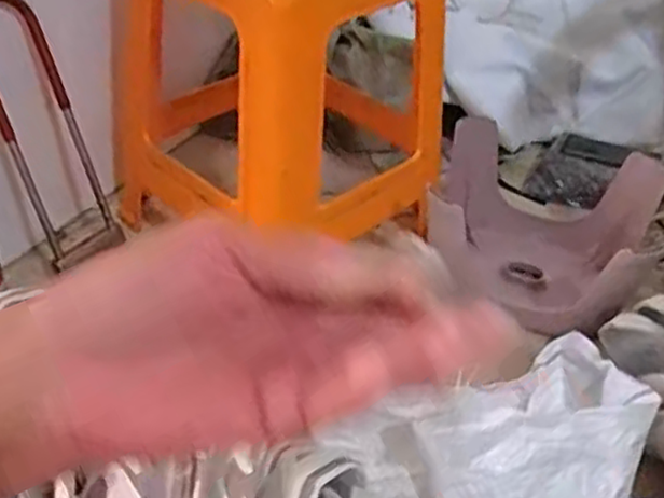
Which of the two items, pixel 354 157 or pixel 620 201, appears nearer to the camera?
pixel 620 201

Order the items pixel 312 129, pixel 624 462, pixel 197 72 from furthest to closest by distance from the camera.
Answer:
pixel 197 72, pixel 312 129, pixel 624 462

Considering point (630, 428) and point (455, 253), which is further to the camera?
point (455, 253)

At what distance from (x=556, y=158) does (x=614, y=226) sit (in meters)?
0.251

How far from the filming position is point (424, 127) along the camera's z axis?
1.081m

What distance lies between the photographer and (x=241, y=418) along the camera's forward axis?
222 millimetres

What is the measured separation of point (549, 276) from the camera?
1144mm

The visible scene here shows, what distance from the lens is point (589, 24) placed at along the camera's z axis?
1390 millimetres

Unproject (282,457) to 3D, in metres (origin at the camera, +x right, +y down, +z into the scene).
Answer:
(-0.040, 0.168, 0.639)

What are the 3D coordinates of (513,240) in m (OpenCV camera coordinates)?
(0.274, -0.012, 1.188)

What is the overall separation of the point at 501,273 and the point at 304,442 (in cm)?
58.5

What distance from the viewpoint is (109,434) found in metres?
0.212

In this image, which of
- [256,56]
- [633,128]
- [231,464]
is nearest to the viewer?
[231,464]

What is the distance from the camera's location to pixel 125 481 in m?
0.594

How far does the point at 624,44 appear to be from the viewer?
137.6 centimetres

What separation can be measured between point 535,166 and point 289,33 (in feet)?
2.125

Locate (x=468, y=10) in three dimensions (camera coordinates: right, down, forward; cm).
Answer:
(24.5, -42.8, 141.7)

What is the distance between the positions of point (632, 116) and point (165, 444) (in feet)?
4.401

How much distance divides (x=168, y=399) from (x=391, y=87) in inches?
45.13

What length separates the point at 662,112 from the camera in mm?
1378

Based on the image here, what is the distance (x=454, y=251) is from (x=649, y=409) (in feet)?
1.090

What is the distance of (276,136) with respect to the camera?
96.3 cm

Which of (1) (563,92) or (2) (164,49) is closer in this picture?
(2) (164,49)
